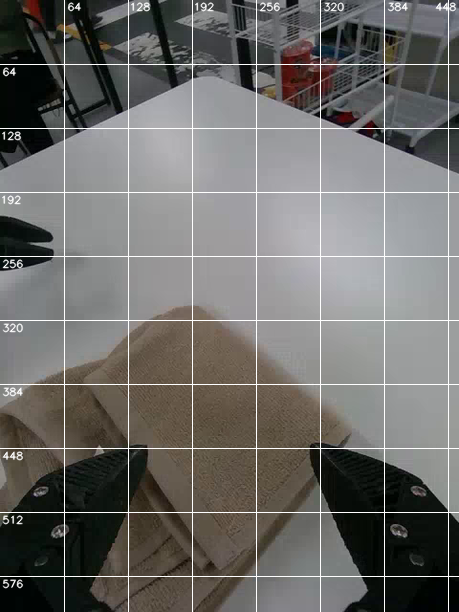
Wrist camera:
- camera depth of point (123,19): 167.3 inches
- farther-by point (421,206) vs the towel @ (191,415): 5.9 inches
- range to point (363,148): 20.1 inches
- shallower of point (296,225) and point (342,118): Point (296,225)
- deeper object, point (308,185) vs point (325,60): Point (325,60)
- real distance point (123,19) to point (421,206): 201.6 inches
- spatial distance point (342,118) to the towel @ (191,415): 75.6 inches
